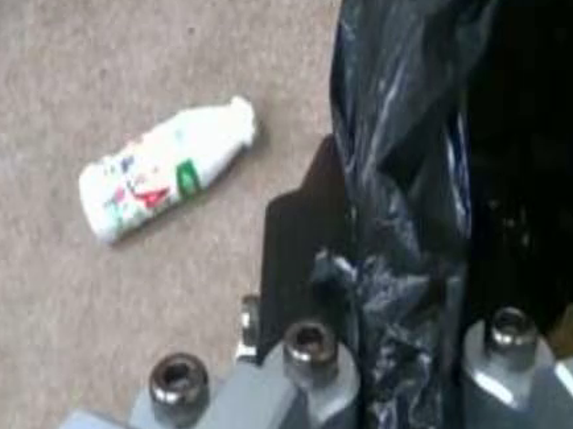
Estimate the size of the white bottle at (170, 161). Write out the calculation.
Actual size: about 14.6 cm
Opposite edges: (85, 212), (254, 113)
Size in the image = sqrt((254 - 85)^2 + (212 - 113)^2) = 196 px
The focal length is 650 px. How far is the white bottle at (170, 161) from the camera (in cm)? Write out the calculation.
Depth = focal length * actual size / size in the image = 650 * 14.6 / 196 = 48.4 cm
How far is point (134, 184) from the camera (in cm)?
50.3
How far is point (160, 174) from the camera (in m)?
0.506
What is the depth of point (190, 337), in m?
0.490
